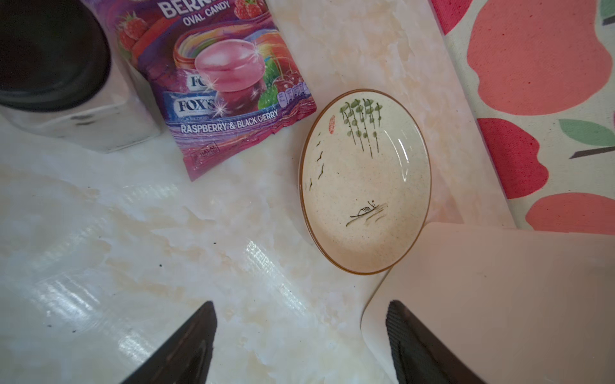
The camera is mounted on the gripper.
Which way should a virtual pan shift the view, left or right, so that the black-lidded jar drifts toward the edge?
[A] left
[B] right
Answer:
B
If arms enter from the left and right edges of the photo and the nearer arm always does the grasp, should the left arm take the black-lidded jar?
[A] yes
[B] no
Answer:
A
